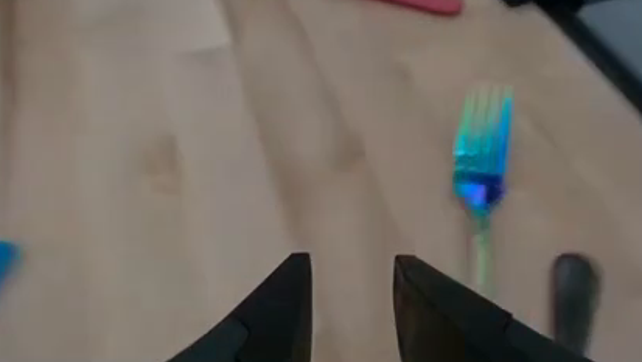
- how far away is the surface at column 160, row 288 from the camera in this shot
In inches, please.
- The depth is 8.8in.
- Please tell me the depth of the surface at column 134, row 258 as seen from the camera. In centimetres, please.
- Somewhere near 23.2cm.
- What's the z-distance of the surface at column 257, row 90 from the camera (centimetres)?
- I'd say 29.2cm.
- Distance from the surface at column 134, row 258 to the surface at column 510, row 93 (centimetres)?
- roughly 21.8cm
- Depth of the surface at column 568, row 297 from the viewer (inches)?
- It's 8.4in away.
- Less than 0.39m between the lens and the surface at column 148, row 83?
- yes
